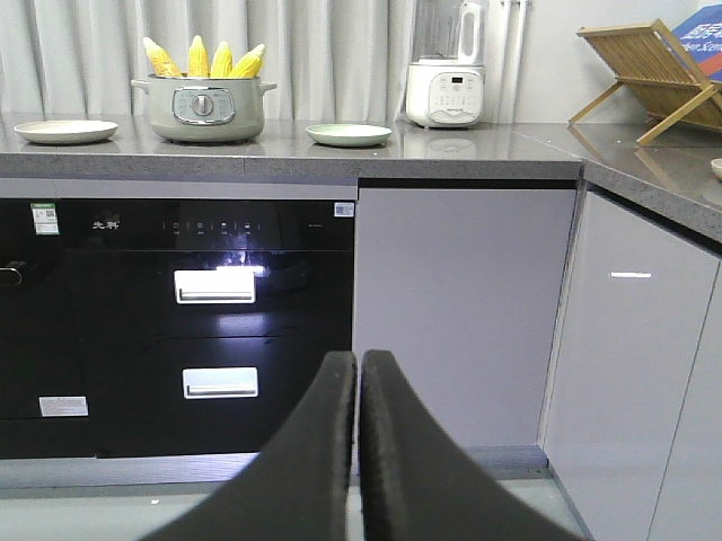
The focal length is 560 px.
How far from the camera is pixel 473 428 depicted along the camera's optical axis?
1364 mm

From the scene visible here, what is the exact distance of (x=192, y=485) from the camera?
1.37m

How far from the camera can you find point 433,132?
147.9 cm

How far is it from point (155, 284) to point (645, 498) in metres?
0.99

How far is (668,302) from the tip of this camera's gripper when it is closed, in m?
0.89

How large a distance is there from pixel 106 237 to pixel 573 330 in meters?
0.98

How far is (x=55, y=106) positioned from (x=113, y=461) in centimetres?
100.8

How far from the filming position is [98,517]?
1278 millimetres

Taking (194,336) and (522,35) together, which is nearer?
(194,336)

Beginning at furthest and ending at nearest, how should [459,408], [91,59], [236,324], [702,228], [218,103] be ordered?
[91,59], [459,408], [236,324], [218,103], [702,228]

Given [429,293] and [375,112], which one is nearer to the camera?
[429,293]

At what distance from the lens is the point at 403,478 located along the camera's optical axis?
7.2cm

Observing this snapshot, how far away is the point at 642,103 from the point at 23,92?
5.858 ft

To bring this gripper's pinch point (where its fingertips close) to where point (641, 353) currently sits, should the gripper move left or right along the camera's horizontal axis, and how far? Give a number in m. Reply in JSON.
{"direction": "right", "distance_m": 0.469}

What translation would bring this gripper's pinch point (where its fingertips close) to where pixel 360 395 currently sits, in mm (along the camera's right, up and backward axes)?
(0, 3, 14)

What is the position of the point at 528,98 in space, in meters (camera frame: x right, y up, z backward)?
(0.509, 0.475, -1.704)

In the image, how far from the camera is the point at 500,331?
49.95 inches

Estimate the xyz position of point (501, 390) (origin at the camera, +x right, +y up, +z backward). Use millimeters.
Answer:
(333, -322, -1328)

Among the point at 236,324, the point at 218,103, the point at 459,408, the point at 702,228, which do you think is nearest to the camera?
the point at 702,228

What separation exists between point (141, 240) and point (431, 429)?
3.751ft

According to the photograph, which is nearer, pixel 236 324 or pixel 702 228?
pixel 702 228

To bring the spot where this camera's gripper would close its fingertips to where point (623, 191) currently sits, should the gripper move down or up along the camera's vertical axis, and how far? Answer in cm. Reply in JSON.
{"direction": "up", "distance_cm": 14.2}

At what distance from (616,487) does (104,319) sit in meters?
1.06

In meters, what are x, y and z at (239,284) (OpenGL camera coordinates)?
(-0.256, -0.064, -1.185)

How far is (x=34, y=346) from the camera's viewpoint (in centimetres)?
119.7

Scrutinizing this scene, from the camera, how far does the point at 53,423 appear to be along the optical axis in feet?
4.17

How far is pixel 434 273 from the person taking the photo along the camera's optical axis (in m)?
1.20
